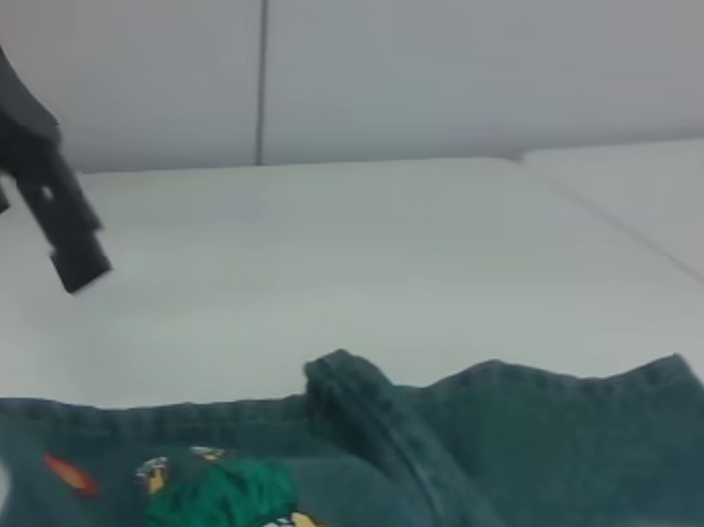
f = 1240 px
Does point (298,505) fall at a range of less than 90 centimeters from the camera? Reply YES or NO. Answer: YES
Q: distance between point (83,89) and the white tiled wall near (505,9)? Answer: 30.4 centimeters
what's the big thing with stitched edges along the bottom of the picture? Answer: a piece of dark green-blue fabric, maybe clothing
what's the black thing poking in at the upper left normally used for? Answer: it looks like part of a gripper, which is used for grabbing and holding things.
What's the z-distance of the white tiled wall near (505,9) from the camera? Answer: 91.0 centimeters
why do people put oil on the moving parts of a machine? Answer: it cuts down friction so the parts move smoothly and wear out more slowly.
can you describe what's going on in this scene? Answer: a dark green-blue piece of cloth with stitched edges lies on a plain white surface, with a bright green crumpled bit and some small colourful shapes near the bottom. behind it is a pale grey wall with a vertical seam. a black gripper part pokes in from the left.
